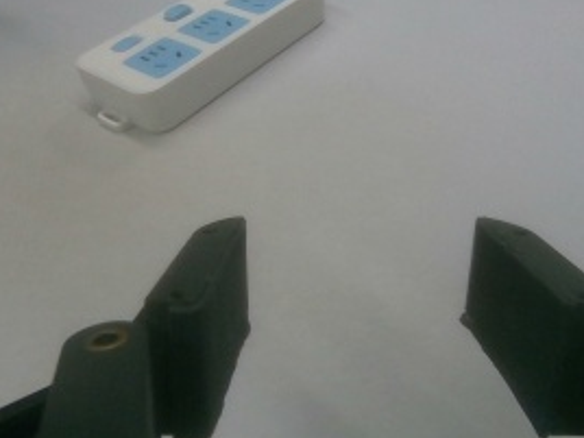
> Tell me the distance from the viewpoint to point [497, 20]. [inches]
13.0 in
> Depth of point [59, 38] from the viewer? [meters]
0.361 m
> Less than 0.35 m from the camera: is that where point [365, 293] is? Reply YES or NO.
YES
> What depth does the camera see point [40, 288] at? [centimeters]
21.3 cm
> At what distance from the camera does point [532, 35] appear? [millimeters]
313 mm
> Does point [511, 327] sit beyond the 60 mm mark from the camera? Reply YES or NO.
YES
